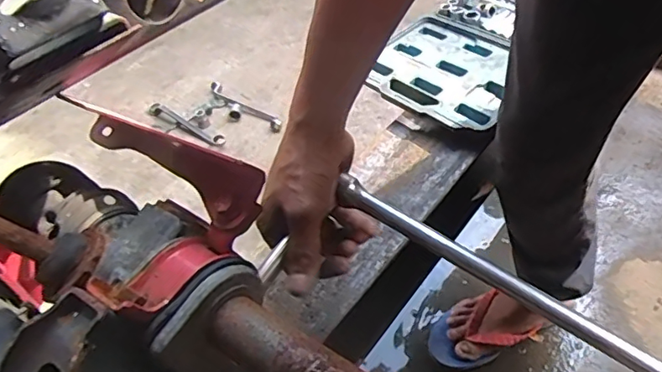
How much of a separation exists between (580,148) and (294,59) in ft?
3.221

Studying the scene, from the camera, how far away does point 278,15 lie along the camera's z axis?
1.558m

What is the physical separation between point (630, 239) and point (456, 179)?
0.523 m

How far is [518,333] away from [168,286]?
65.5 cm

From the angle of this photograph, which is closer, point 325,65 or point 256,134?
point 325,65

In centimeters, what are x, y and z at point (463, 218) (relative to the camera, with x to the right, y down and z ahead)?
(18.5, 4.4, 71.3)

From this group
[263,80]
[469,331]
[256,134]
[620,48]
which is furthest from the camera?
[263,80]

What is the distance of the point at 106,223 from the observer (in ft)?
1.291

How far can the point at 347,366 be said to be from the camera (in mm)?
296

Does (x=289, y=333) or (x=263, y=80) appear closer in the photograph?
(x=289, y=333)

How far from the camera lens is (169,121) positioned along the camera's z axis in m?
1.277

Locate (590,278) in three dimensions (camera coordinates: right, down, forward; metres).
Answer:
(0.380, 0.136, 0.738)

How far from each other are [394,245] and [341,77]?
0.752ft

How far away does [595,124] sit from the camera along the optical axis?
1.664ft

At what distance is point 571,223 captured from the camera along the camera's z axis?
65.6cm

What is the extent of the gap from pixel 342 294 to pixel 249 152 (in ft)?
2.269

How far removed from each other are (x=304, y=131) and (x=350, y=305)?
0.208 m

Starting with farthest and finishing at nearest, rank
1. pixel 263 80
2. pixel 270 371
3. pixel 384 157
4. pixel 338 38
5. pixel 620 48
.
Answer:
pixel 263 80 → pixel 384 157 → pixel 620 48 → pixel 338 38 → pixel 270 371

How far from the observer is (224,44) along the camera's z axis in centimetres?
147.8

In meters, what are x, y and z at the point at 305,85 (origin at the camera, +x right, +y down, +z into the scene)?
(-0.017, -0.075, 0.390)

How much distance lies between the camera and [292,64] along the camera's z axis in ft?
4.501

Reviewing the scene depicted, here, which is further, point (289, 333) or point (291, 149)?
point (291, 149)

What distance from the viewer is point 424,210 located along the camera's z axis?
0.594 m
